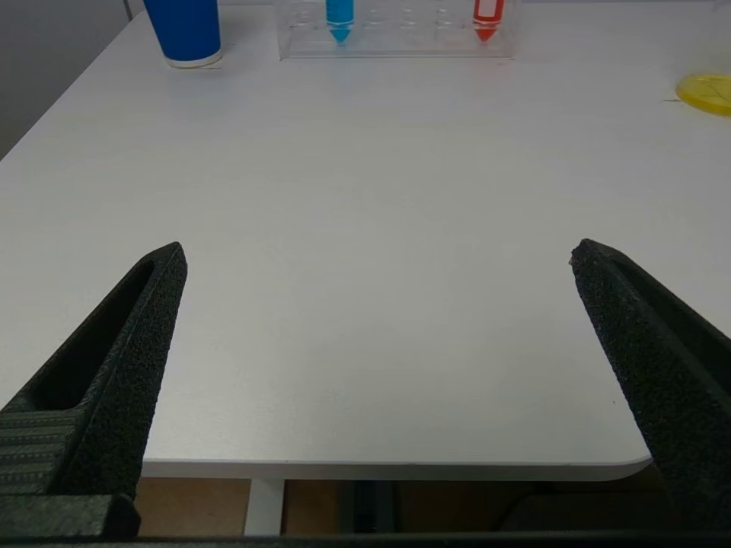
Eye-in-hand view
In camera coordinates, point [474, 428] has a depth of 9 inches.
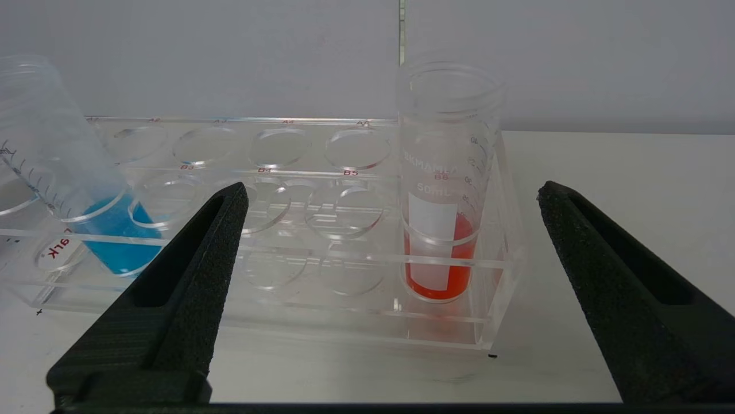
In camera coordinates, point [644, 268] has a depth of 3 inches.
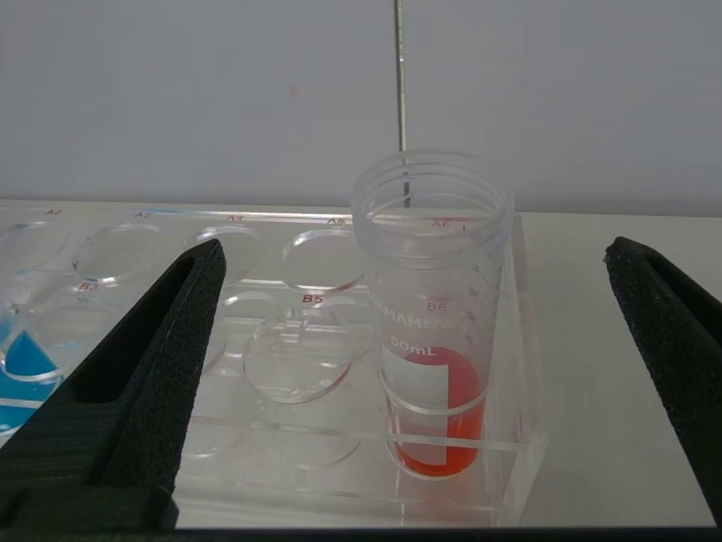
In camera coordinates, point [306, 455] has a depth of 8 inches.
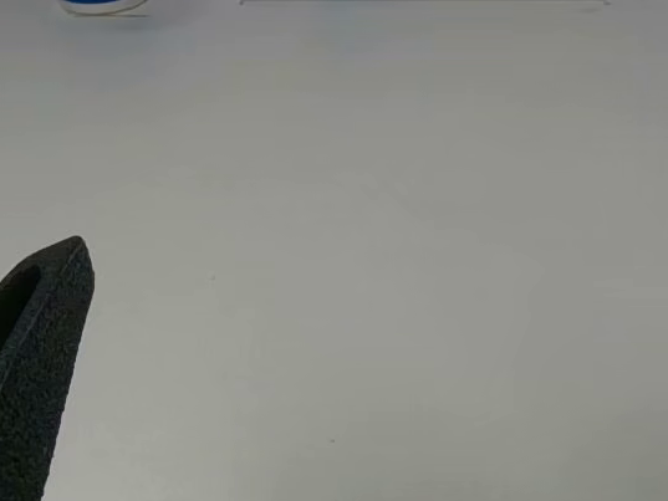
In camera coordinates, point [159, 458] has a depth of 10 inches.
